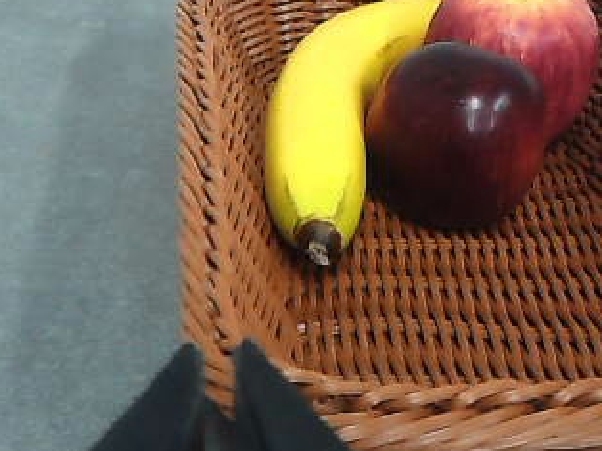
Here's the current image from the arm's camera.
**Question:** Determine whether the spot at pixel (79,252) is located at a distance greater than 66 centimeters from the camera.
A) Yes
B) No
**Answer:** B

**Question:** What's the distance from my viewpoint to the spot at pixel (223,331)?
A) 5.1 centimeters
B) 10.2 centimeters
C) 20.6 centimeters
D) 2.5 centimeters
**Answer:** C

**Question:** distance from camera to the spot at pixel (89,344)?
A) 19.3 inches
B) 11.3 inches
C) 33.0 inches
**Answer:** B

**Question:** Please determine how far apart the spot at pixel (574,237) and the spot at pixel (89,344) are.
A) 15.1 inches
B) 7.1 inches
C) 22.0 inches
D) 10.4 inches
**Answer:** B

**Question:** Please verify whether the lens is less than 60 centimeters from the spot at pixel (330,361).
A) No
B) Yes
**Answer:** B

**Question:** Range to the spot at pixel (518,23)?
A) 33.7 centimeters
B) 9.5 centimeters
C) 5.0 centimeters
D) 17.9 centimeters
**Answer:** A

